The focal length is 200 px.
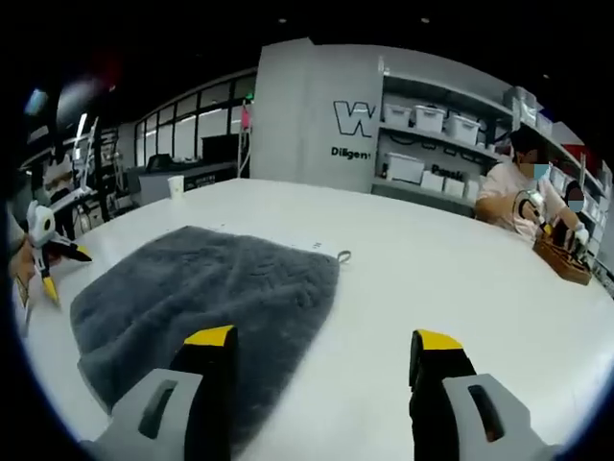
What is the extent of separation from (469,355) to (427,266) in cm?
21.4

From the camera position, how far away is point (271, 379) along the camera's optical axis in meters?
0.136

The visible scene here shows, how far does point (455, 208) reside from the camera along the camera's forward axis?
210.6cm

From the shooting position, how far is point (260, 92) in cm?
214.5

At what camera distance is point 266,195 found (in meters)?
0.743

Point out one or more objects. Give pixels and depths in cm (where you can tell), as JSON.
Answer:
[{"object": "person", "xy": [513, 192]}, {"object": "wooden box", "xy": [561, 259]}, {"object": "paper cup", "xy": [176, 185], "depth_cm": 63.5}, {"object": "towel", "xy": [201, 307], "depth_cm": 18.8}]

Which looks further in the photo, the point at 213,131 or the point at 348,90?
the point at 213,131

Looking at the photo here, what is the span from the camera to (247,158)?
2485 mm

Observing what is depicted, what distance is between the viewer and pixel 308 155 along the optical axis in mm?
2497

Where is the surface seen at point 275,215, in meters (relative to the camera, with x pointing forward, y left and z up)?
(0.544, 0.117, 0.064)

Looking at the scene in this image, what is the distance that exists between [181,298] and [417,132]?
6.573 ft

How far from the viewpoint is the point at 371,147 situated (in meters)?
2.272

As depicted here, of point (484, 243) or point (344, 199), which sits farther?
point (344, 199)

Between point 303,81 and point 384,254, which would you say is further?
point 303,81

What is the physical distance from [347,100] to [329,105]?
0.798 feet

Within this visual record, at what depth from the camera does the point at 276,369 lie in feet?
0.479

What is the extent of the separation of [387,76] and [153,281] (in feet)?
7.175

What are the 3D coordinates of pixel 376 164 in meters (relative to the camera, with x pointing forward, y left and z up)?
(2.291, -0.706, 0.907)
